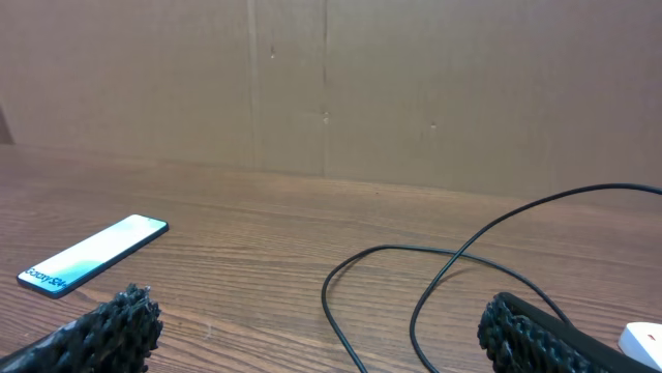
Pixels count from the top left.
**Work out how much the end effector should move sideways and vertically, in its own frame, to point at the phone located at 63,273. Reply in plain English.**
In gripper coordinates, pointing the fingers straight at the phone located at 63,273 calls for a shift of 30.4 cm to the left and 17.8 cm down.

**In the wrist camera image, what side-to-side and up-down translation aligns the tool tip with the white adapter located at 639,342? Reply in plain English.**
It needs 25.6 cm to the right and 16.1 cm down.

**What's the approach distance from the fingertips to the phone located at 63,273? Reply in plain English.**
I'd say 23.0 cm.

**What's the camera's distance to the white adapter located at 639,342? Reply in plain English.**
Roughly 27.5 cm.

